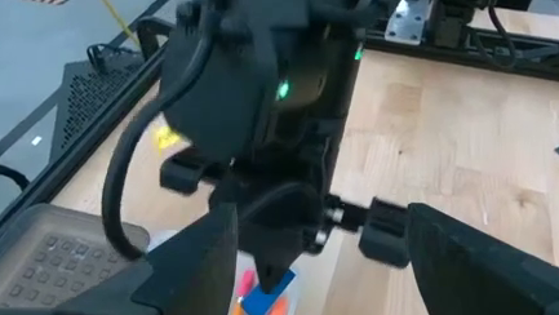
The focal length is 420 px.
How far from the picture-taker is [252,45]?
6.60 inches

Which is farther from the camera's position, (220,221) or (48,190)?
(48,190)

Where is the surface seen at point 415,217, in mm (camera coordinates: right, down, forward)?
(33, 15, 101)

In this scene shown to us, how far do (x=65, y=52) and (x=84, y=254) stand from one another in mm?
2144

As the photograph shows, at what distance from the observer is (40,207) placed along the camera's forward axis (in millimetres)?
404

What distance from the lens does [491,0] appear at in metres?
0.52

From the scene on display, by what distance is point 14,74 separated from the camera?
2082 mm

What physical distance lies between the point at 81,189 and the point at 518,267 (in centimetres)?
45.5

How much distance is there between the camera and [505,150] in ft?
1.53

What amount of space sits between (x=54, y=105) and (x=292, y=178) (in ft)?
6.52

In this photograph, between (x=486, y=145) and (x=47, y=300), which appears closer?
(x=47, y=300)

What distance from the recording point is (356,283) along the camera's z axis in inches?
14.43

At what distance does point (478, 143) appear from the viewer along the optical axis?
0.47m

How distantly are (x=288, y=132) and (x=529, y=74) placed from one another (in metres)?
0.47

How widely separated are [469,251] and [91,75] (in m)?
1.12

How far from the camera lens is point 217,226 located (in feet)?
0.30

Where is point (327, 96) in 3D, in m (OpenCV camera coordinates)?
(0.027, -0.035, 0.240)

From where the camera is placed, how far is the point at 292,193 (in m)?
0.23

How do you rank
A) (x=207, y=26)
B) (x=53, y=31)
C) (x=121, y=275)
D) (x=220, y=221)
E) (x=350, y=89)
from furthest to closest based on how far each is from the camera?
1. (x=53, y=31)
2. (x=350, y=89)
3. (x=207, y=26)
4. (x=220, y=221)
5. (x=121, y=275)

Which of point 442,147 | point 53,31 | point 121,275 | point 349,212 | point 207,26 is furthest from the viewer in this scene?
point 53,31

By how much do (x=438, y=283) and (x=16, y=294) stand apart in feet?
1.27

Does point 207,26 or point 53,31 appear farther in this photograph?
point 53,31

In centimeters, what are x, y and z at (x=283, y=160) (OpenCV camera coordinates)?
(0.2, 0.2, 24.2)
